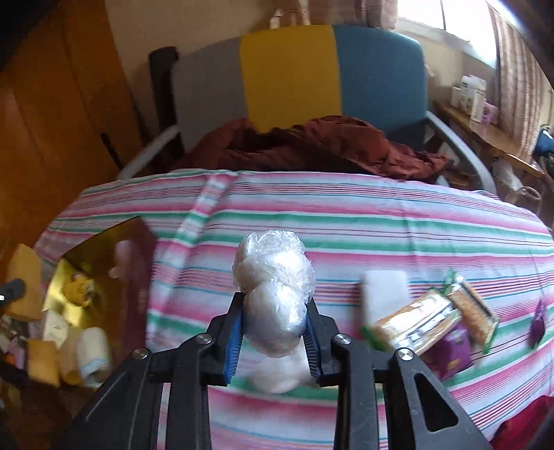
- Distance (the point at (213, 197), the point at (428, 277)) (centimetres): 37.5
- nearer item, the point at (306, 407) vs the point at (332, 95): point at (306, 407)
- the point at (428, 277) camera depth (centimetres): 21.7
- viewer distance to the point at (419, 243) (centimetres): 24.9
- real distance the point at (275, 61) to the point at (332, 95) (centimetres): 26.0
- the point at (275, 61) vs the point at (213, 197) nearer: point at (213, 197)
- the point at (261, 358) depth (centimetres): 19.3
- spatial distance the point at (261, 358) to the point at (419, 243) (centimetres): 25.4
